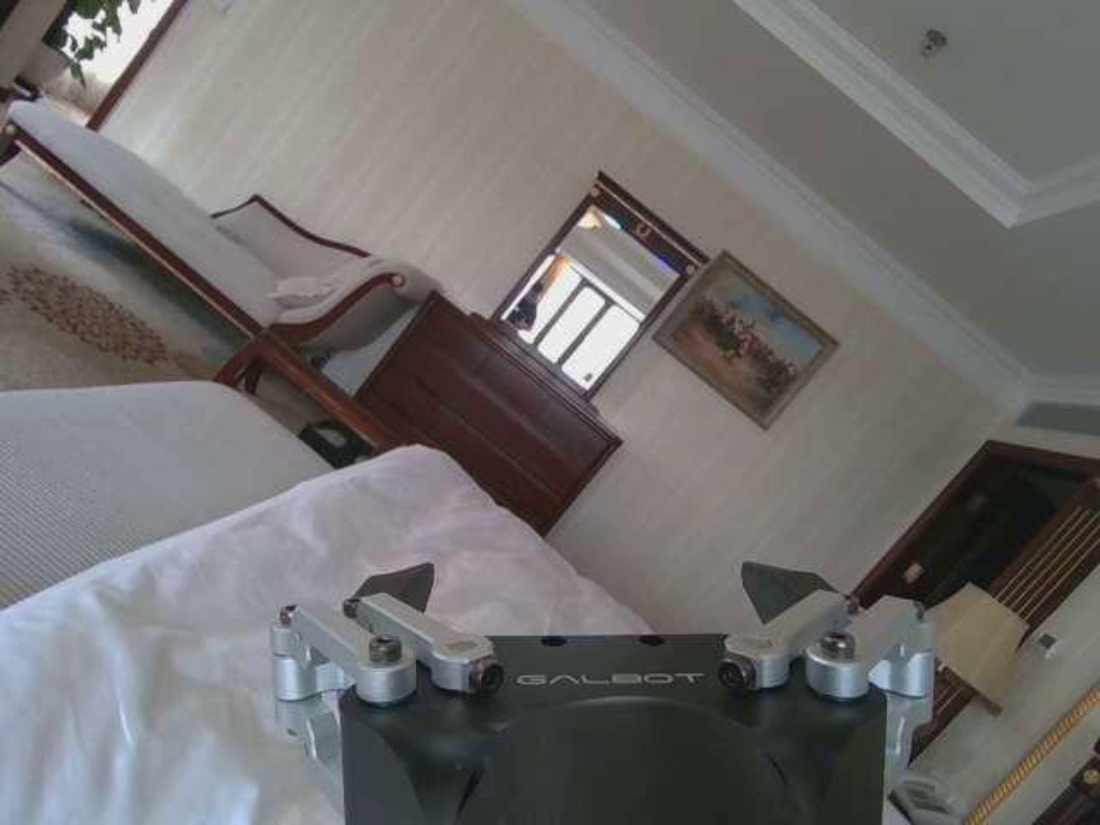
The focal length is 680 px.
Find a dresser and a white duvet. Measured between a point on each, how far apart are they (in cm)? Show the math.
Dresser: pixel (456, 387), depth ≈ 330.2 cm
White duvet: pixel (134, 708), depth ≈ 48.8 cm
Difference across the image ≈ 41.0 cm
Depth difference = 330.2 - 48.8 = 281.4 cm
Total distance = √(difference across the image² + depth difference²) = √(41.0² + 281.4²) = 284.4 cm
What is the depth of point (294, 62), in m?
3.638
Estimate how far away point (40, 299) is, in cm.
237.4
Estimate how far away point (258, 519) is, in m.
0.861
